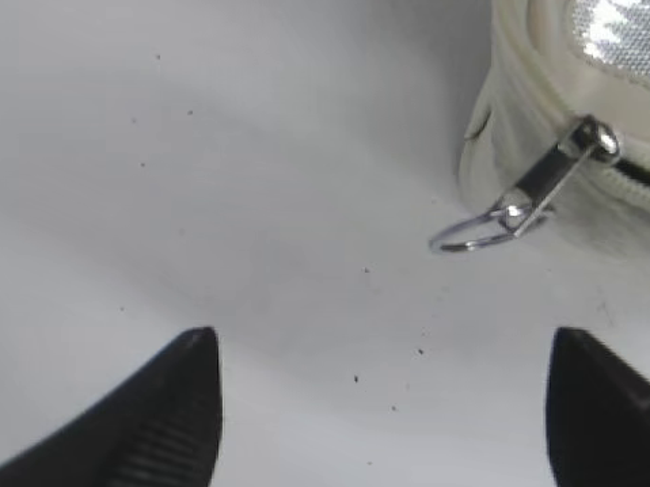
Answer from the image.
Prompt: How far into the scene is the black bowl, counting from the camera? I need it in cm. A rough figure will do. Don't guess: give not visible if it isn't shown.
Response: not visible

